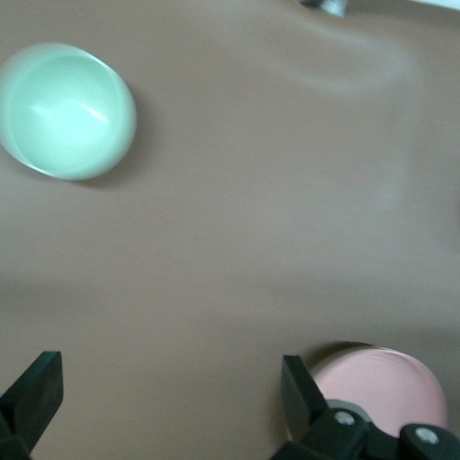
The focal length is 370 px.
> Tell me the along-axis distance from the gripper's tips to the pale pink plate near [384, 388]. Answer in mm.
291mm
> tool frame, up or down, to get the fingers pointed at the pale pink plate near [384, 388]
down
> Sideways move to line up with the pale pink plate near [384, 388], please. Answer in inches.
right by 9.8in
